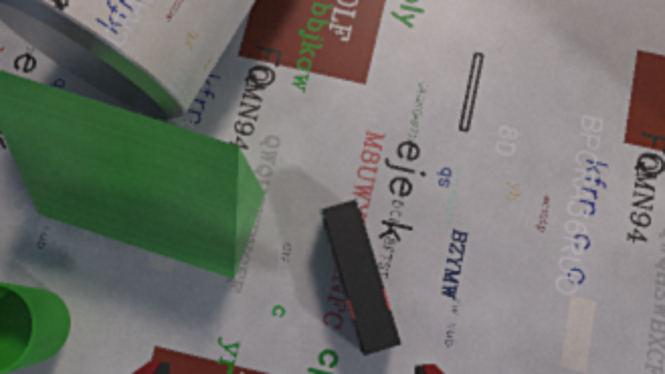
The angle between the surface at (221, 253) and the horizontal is 61 deg.
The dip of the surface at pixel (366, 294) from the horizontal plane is 0 deg.
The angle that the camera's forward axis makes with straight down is 12 deg.
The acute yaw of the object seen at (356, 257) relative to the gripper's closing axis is 73 deg.
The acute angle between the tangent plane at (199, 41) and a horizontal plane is 75 deg.
